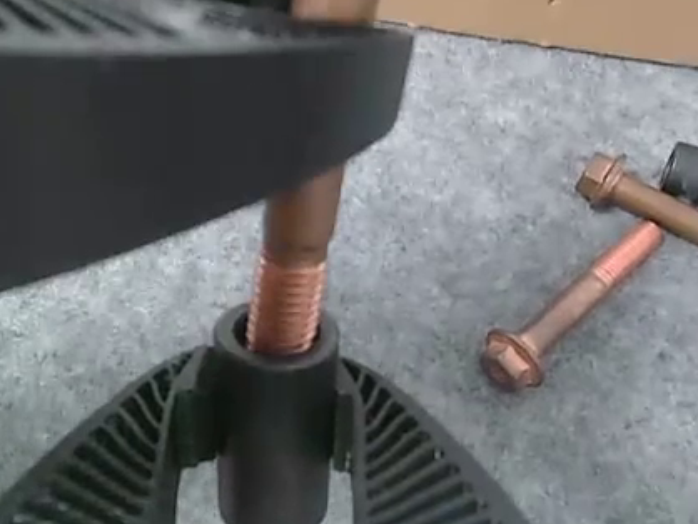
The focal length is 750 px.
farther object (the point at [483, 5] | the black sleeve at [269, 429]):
The point at [483, 5]
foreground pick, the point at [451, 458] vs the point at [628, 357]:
The point at [451, 458]
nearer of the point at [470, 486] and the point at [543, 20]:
The point at [470, 486]
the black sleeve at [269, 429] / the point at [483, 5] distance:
21.8 centimeters
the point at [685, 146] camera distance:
25.2 centimeters
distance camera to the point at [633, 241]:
24.6 centimeters
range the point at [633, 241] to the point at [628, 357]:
3.8 centimeters
